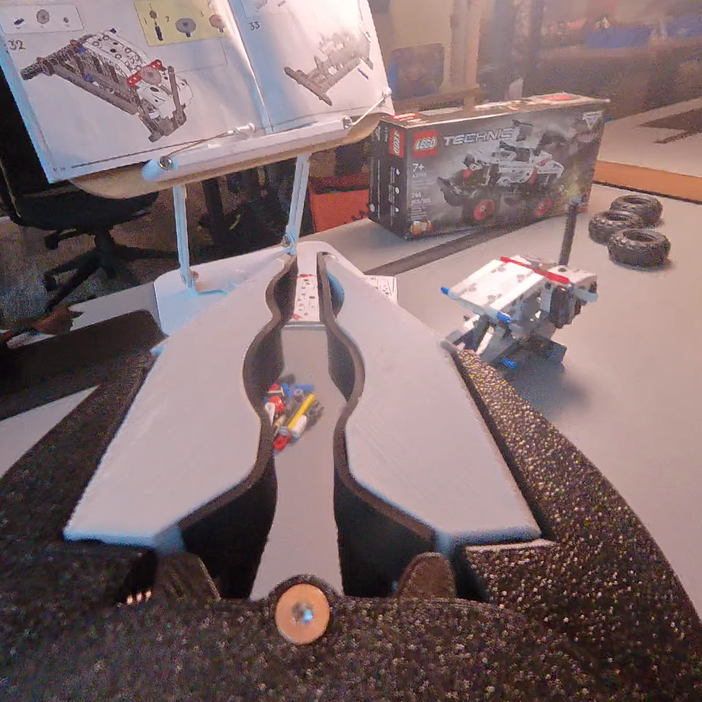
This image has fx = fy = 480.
How far is the surface at [405, 538] from where the picture was taken in m?
Answer: roughly 0.071m
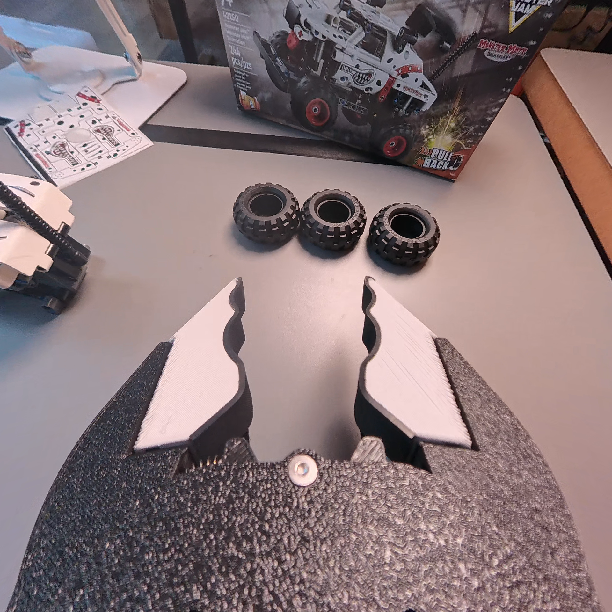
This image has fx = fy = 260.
How far is the surface at [42, 40] from where the picture was taken in m?
Answer: roughly 0.891m
